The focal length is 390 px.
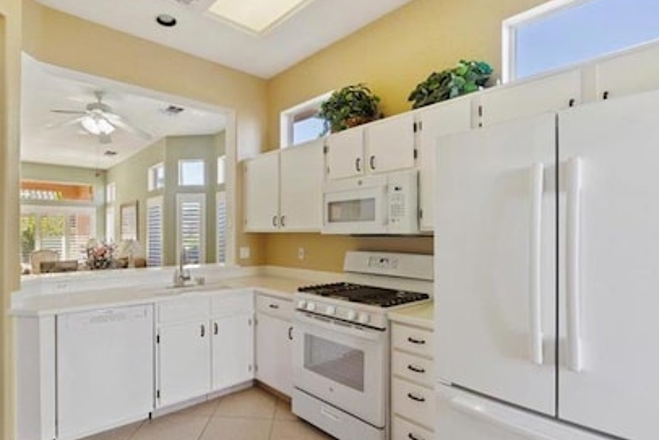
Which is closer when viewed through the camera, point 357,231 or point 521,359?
point 521,359

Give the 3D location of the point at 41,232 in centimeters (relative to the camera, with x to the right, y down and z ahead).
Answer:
(-662, 30, 787)

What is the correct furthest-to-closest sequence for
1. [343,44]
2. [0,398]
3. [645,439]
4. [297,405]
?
1. [343,44]
2. [297,405]
3. [0,398]
4. [645,439]

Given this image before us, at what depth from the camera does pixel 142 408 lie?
2562 mm

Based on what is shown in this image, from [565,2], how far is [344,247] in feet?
7.02

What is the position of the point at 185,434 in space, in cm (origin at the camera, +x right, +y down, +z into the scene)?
(-101, 149, 252)

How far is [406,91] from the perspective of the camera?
307cm

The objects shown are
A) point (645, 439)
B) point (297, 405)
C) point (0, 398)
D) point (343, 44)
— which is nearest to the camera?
point (645, 439)

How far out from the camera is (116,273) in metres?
3.07

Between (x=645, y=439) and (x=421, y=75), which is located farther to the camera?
(x=421, y=75)

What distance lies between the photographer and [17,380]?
2.10 metres

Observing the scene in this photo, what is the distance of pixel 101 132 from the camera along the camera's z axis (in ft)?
14.4

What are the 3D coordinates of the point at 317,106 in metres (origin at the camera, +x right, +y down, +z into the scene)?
(-0.17, -1.13, 3.87)

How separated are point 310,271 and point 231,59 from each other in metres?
2.24

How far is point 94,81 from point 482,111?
290 cm

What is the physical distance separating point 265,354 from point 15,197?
2.21 metres

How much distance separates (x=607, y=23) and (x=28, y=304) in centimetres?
377

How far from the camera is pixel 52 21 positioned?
2676mm

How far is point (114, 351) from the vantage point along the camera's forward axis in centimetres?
244

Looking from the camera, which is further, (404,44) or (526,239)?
(404,44)

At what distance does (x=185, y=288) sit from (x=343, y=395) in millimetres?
1576

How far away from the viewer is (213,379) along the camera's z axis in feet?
9.86

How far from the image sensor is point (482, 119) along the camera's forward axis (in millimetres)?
2302
